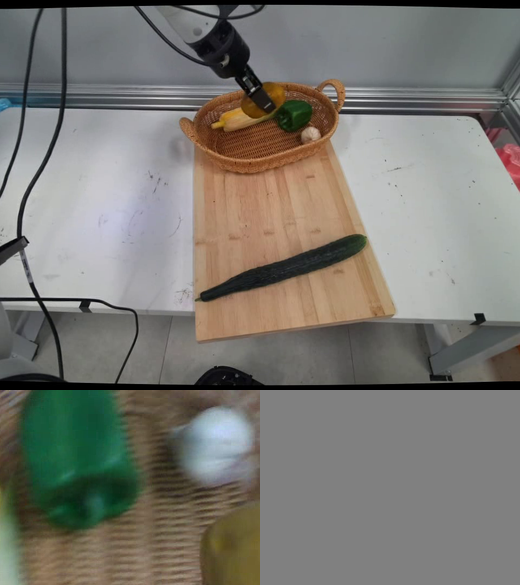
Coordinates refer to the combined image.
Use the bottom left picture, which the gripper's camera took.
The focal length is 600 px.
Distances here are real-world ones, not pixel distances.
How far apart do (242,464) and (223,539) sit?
0.214m

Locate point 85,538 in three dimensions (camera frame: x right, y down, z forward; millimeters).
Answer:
(-28, 33, 389)

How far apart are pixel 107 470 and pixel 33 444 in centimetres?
4.6

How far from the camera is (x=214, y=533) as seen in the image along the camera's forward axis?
16.5 centimetres

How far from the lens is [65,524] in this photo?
1.240ft

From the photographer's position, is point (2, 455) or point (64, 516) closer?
point (64, 516)

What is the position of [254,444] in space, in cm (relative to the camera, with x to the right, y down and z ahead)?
(7.8, -2.7, 37.2)

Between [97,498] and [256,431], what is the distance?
10.7cm

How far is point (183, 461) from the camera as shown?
0.368m

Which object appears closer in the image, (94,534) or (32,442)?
(32,442)

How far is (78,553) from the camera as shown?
387 millimetres

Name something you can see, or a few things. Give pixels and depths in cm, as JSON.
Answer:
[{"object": "green bell pepper", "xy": [76, 452], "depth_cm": 34.2}, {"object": "white garlic bulb", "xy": [214, 445], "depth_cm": 35.5}, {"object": "wicker basket", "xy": [135, 570], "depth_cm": 38.0}]

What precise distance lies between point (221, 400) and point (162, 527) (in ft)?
0.296

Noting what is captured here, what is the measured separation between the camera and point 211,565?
6.22 inches

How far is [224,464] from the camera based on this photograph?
360 mm

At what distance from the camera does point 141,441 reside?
16.10 inches

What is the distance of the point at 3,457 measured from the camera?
0.409 meters
